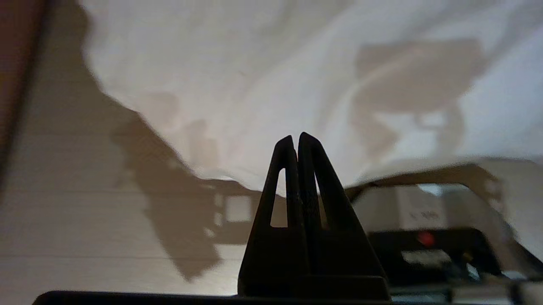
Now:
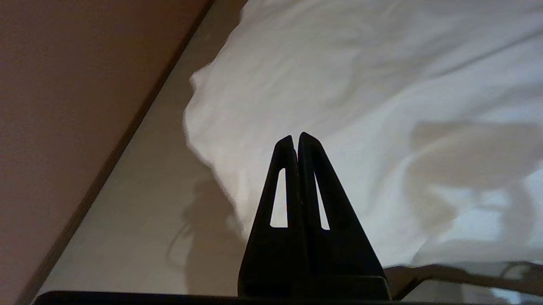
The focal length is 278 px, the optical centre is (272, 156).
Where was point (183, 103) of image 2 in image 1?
[91, 31]
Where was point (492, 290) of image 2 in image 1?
[419, 187]
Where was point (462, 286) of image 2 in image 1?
[396, 188]
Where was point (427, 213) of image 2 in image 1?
[372, 140]
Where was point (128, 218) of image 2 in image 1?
[61, 176]
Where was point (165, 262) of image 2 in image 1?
[117, 213]
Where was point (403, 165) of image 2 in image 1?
[348, 96]
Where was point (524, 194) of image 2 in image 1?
[457, 112]
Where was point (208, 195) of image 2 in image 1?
[148, 137]
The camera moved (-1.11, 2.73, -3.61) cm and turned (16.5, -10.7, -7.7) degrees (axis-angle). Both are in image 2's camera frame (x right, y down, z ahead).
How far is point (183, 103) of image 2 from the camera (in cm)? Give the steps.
Match in image 1: (91, 31)
Lens distortion: small
Corrected for the turn = (91, 31) rotated by (-16.5, 10.7, 7.7) degrees = (179, 109)
Disparity in y = 109 − 103 = 6 px, too small to triangulate
Depth ≈ 122.2 cm
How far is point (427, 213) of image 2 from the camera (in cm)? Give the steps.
Match in image 1: (372, 140)
Lens distortion: small
Corrected for the turn = (372, 140) rotated by (-16.5, 10.7, 7.7) degrees = (436, 243)
Disparity in y = 243 − 213 = 30 px
Pixels from centre = 243 − 156 = 87 px
Depth = (focal length × move down − pixels from centre × move ahead) / disparity = (278 × 2.73 − 87 × (-3.61)) / 30 = (758.94 − (-314.07)) / 30 = 1073.01 / 30 = 35.8 cm
